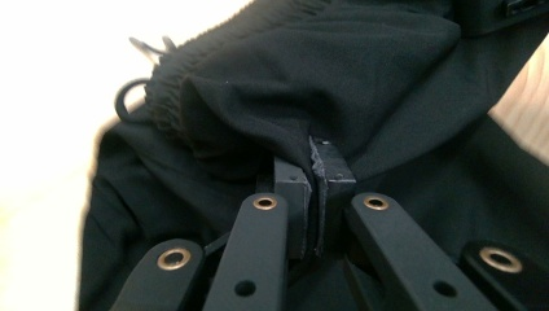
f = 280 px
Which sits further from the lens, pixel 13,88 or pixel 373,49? pixel 13,88
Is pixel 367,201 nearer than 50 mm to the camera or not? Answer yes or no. No
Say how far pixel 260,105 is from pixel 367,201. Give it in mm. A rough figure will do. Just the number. 49
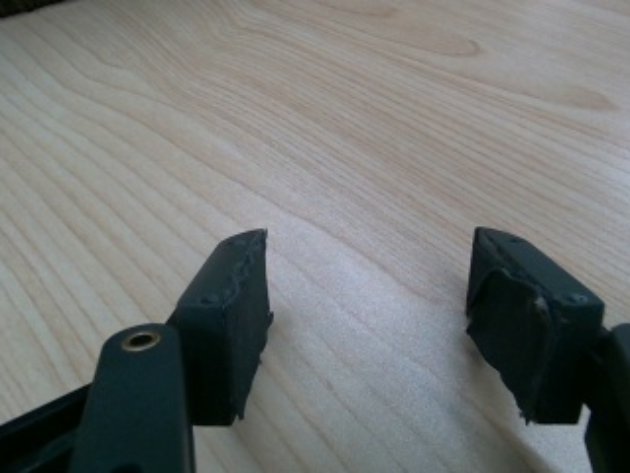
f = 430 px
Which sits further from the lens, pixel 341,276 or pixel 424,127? pixel 424,127
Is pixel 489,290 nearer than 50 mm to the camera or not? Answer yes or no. No
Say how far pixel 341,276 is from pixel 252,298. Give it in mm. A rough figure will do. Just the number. 41
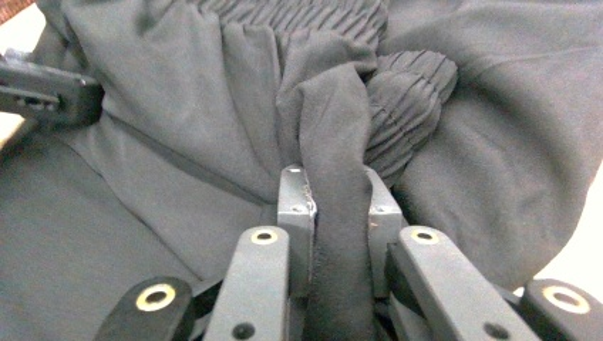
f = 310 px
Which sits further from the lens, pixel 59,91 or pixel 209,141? pixel 59,91
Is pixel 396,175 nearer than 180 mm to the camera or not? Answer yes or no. Yes
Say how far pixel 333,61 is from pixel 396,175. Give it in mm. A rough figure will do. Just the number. 47
